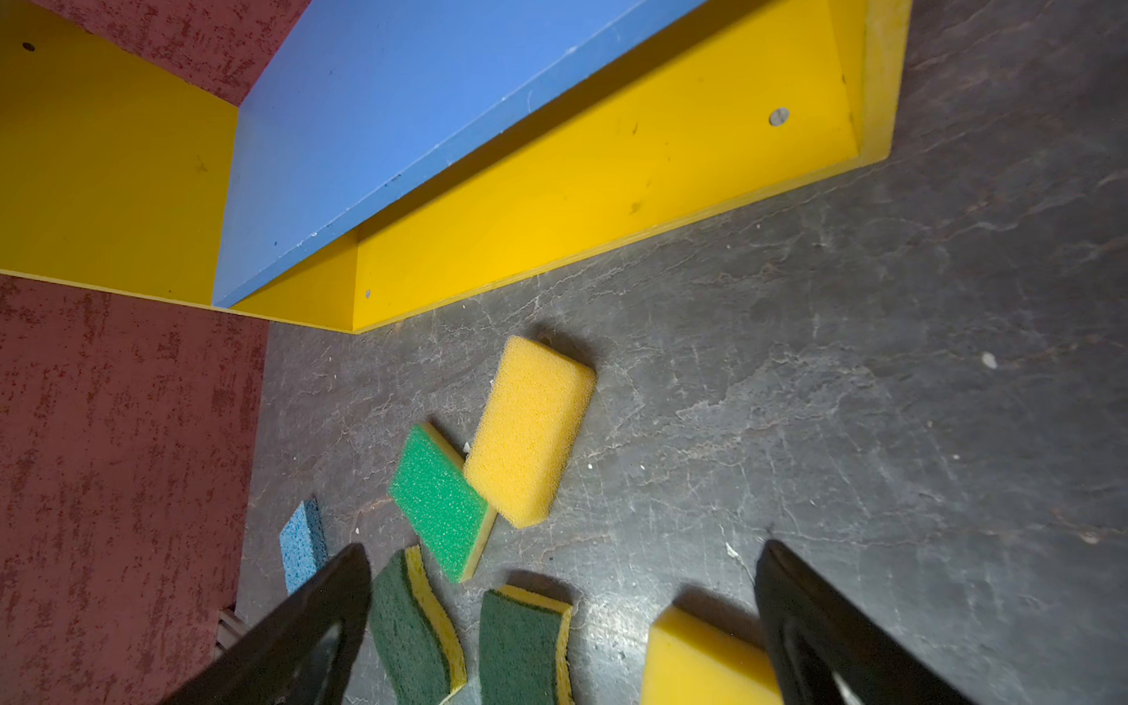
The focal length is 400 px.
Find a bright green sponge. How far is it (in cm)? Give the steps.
Location: (448, 512)
Endpoints: (404, 446), (480, 555)
Apparent size = √((480 − 404)² + (555 − 446)²) = 133 px
True size ≈ 11.6 cm
Distance = focal length × true size ÷ apparent size = 400 × 11.6 ÷ 133 = 34.9 cm
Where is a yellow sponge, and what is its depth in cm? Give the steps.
Location: (542, 385)
Endpoints: (497, 510), (555, 352)
Apparent size = √((555 − 497)² + (510 − 352)²) = 168 px
True size ≈ 11.3 cm
Distance = focal length × true size ÷ apparent size = 400 × 11.3 ÷ 168 = 26.9 cm
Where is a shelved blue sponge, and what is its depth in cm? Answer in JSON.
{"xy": [303, 539], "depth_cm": 46.7}
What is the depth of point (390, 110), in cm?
20.6
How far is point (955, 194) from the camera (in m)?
0.178
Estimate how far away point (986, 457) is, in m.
0.163
